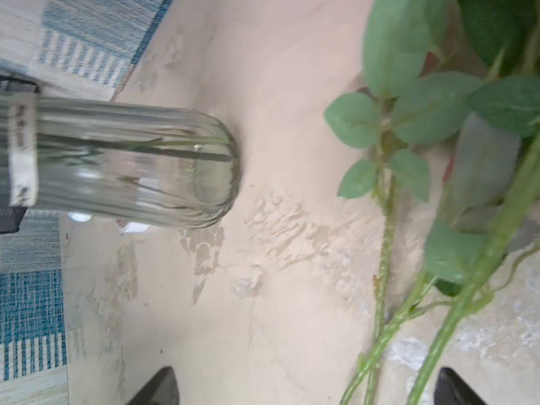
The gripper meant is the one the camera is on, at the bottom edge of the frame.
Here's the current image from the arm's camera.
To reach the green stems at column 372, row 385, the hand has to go right.
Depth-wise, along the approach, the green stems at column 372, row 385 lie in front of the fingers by 2.8 inches.
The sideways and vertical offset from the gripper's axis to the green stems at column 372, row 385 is 1.3 inches to the right and 3.6 inches down.
